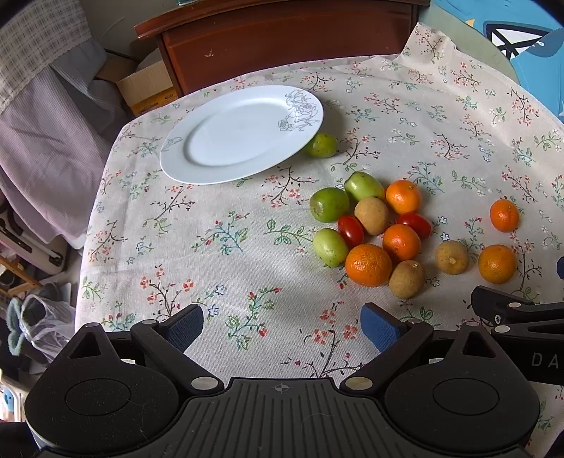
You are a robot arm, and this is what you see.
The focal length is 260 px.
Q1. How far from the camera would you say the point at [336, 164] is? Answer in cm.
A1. About 26.3 cm

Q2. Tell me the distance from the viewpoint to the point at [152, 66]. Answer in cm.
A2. About 40.9 cm

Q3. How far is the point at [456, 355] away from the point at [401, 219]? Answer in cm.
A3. About 15.4 cm

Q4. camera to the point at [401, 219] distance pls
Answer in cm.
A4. About 20.1 cm

